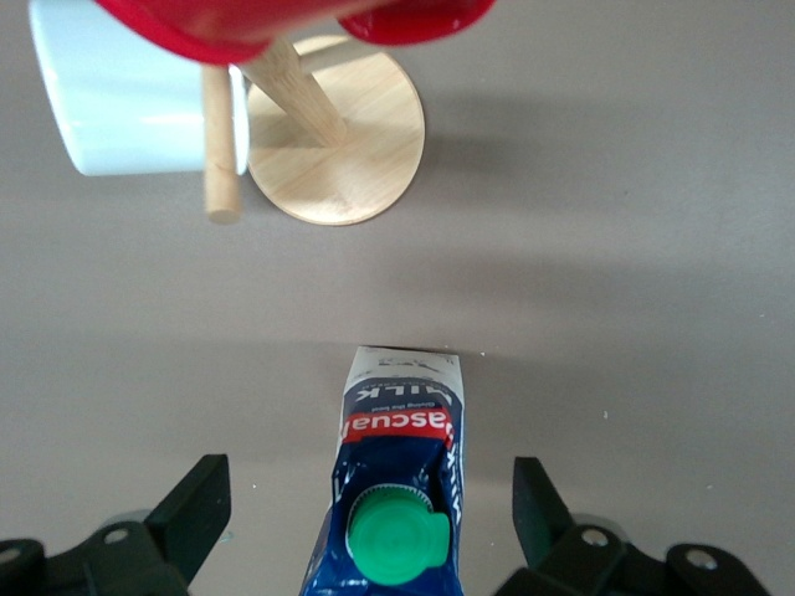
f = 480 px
Operator: relative position of the cup at x=126, y=98 wrt fingertips in gripper coords
A rough figure will do.
Robot: left: 4 inches, up: 5 inches, forward: 1 inch
Operator: you're the gripper. is the green cap less than 0.34 inches from your fingertips? Return a boolean.
Robot: false
